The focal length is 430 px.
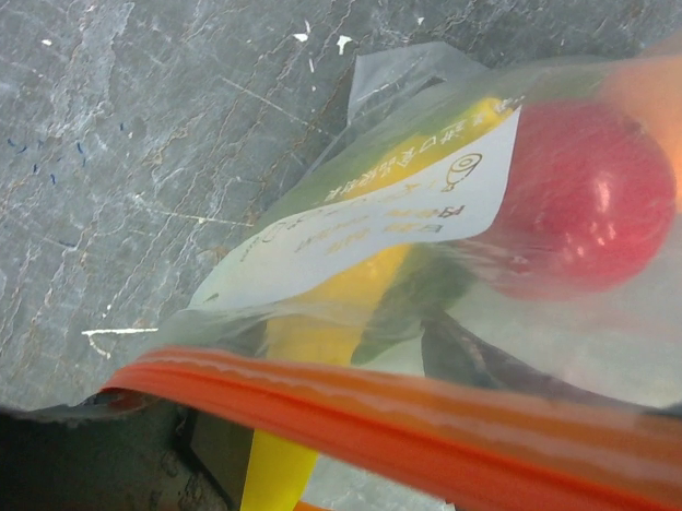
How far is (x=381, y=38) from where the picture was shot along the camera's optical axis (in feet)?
0.81

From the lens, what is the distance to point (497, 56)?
0.798ft

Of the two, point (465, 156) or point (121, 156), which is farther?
point (121, 156)

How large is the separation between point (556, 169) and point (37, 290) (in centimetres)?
32.9

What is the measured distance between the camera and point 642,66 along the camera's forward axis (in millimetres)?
220

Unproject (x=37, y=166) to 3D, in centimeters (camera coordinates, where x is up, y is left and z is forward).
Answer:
(5.8, 19.6, 27.6)

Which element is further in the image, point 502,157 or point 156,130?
point 156,130

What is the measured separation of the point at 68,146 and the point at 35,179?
0.03 meters

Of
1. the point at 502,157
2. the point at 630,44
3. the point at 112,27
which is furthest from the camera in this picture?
the point at 112,27

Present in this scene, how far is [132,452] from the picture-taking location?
0.06m

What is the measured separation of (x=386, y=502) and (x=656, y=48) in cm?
32.8

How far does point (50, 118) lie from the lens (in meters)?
0.27

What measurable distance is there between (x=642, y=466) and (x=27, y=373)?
36.4 cm

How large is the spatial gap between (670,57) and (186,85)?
27.3 centimetres

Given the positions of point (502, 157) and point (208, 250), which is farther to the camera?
point (208, 250)

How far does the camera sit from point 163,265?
27.9 centimetres

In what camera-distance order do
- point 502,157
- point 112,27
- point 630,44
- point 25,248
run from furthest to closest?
point 25,248 → point 112,27 → point 630,44 → point 502,157

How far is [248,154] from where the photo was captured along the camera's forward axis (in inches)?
10.39

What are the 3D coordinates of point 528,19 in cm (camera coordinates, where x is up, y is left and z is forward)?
(13.5, -10.7, 23.9)

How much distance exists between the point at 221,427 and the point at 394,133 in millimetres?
191

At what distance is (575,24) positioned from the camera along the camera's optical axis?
0.779 feet

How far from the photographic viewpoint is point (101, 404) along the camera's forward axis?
0.07 metres

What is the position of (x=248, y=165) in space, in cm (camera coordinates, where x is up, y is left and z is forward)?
(5.6, 5.7, 26.5)
